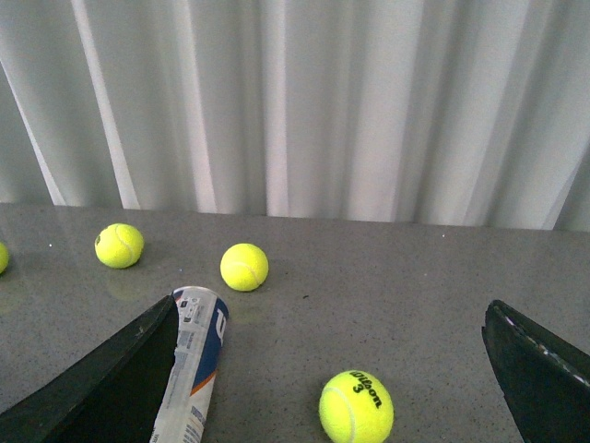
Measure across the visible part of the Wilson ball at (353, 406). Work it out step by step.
Actual span ≈ 6.6 cm
Edges: (318, 406), (393, 406)
Span in pixels = 393 - 318 = 75 px
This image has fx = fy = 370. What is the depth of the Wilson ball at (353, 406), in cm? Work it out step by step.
Depth = focal length * actual span / span in pixels = 370 * 6.6 / 75 = 32.6 cm
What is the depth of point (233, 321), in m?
0.476
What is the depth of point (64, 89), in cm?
64.4
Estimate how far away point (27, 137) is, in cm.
67.9
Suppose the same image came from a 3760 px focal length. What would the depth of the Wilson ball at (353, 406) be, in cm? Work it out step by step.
Depth = focal length * actual span / span in pixels = 3760 * 6.6 / 75 = 330.9 cm
